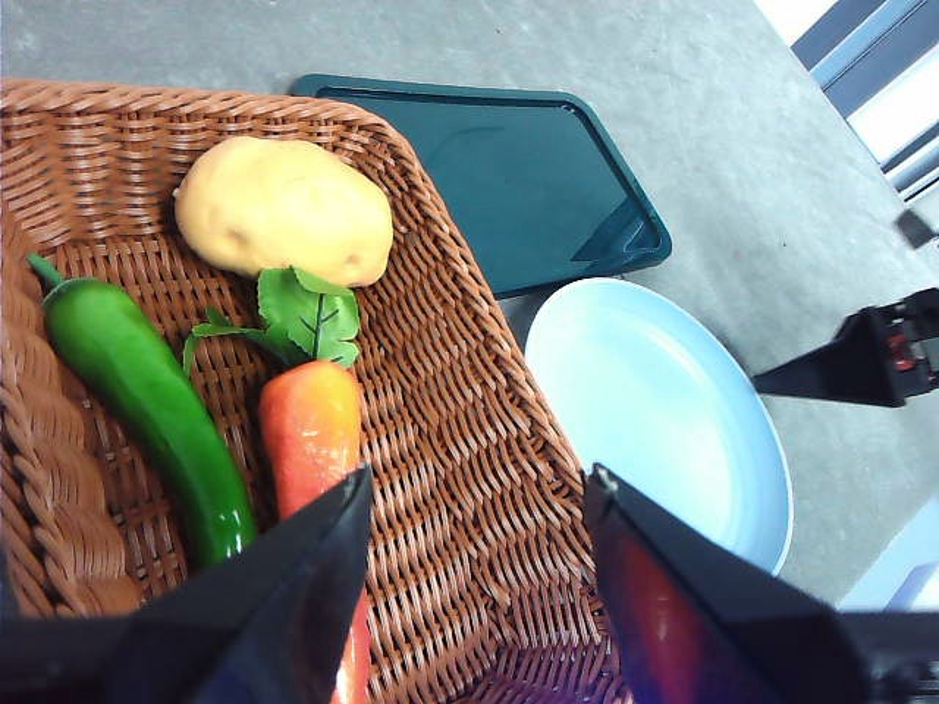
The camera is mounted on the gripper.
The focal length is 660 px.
### Could you tell me how far to the left or right the green pepper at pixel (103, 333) is from the fingers?
13.2 cm to the left

### How far are you from the basket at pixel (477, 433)? Measure from the fingertips.
About 17.9 cm

### From the tips of the fingers, how far forward along the approach axis is the green pepper?
About 11.6 cm

### How far into the scene is the carrot at pixel (311, 414), counting from the camera?
About 25.1 cm

### Which way should the end effector shift to line up with the plate at pixel (650, 399), left or right?
Right

### Operator check: the carrot at pixel (311, 414) left or right of TCP?
Left

